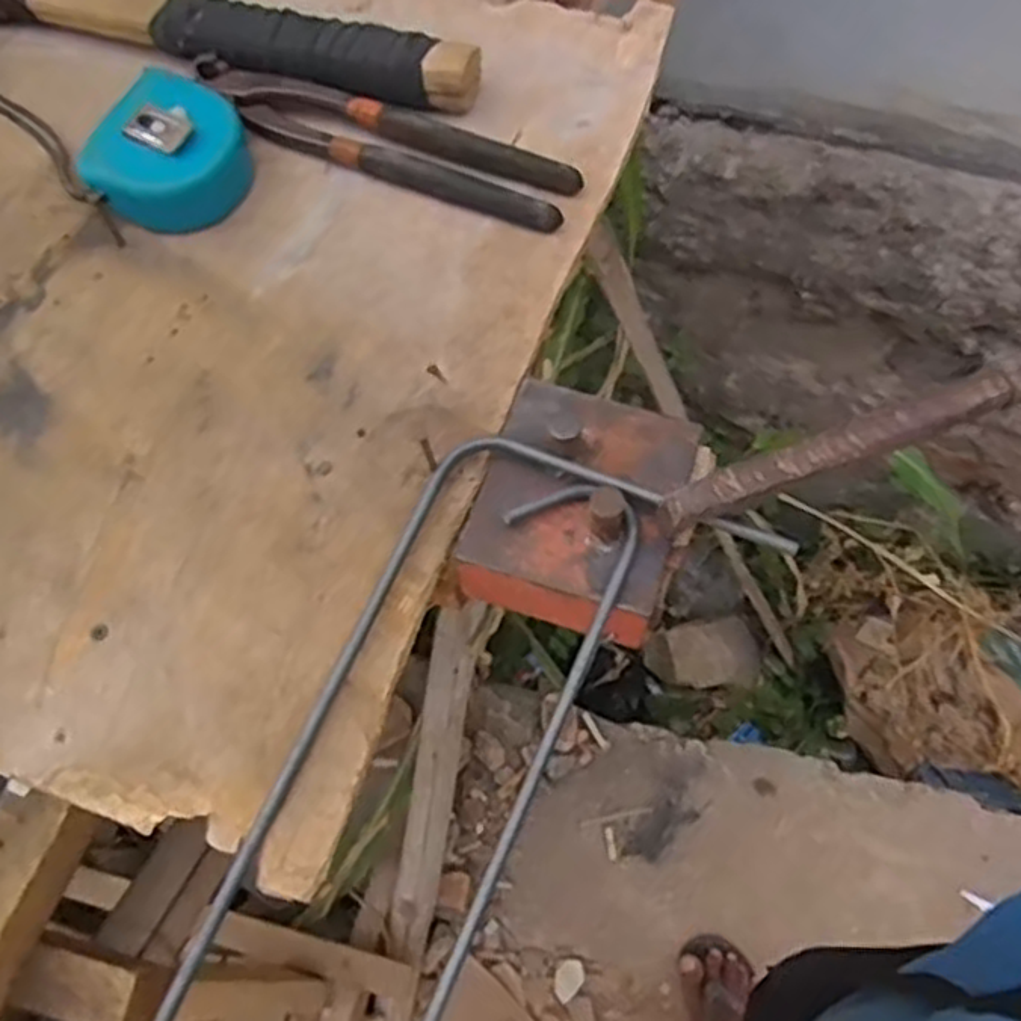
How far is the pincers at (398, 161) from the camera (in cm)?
50.7
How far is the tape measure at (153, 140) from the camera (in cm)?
49.2
